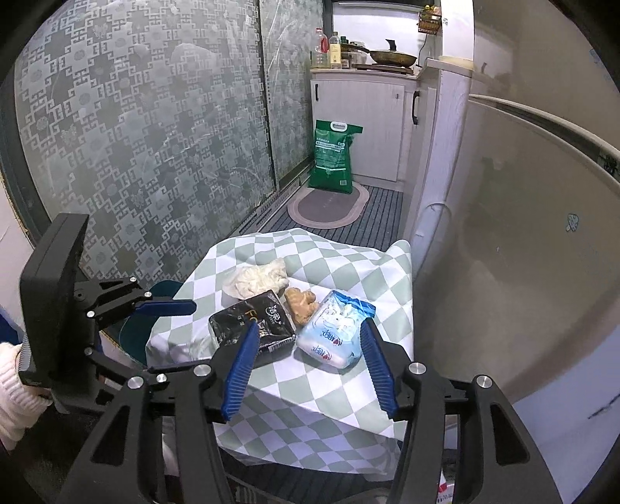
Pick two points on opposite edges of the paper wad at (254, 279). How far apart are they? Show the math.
Real span ≈ 8.1 cm
Opposite edges: (222, 286), (286, 274)
Span in pixels = sqrt((286 - 222)^2 + (286 - 274)^2) = 65 px
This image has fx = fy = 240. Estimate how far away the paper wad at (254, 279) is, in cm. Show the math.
Distance from the camera = focal length * real span / span in pixels = 240 * 8.1 / 65 = 29.9 cm
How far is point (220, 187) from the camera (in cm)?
76.9
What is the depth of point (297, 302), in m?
0.247
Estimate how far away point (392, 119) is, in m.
1.088
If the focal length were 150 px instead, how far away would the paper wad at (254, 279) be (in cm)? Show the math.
Distance from the camera = focal length * real span / span in pixels = 150 * 8.1 / 65 = 18.7 cm
